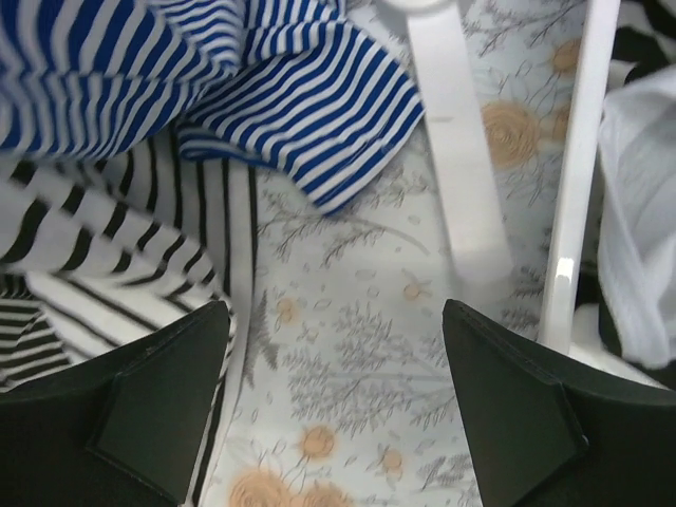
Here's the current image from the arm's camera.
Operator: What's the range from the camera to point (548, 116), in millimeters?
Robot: 229
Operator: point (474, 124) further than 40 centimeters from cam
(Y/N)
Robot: N
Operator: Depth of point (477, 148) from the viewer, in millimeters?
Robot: 235
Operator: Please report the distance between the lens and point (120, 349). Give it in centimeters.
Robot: 10
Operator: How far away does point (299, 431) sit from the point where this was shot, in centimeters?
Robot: 25
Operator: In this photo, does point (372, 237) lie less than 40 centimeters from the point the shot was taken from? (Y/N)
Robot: Y
